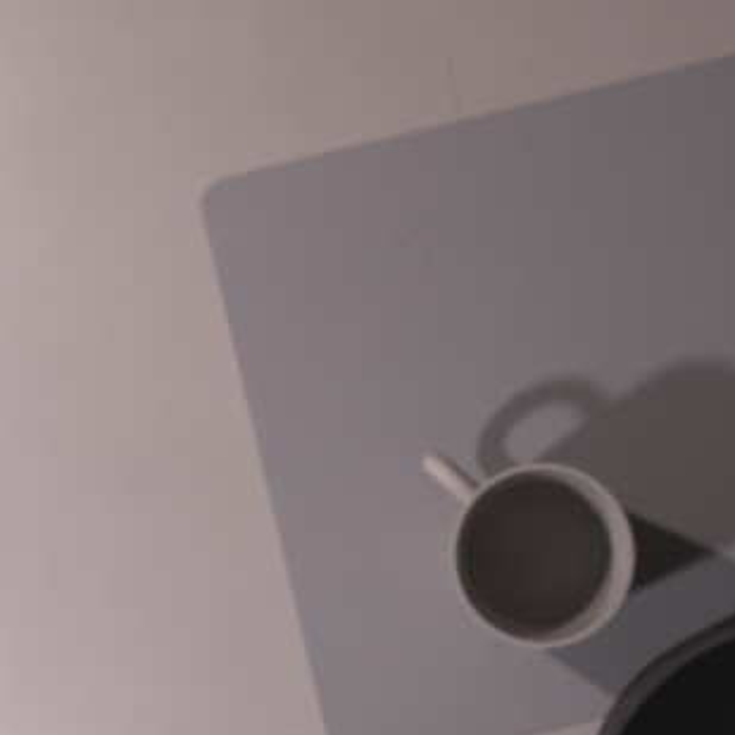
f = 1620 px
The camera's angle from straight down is 7 deg.
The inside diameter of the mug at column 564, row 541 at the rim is 7.3 centimeters.
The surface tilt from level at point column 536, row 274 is 0 deg.
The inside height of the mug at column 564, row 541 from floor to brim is 7.5 centimeters.
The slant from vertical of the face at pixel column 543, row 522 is 90 deg.
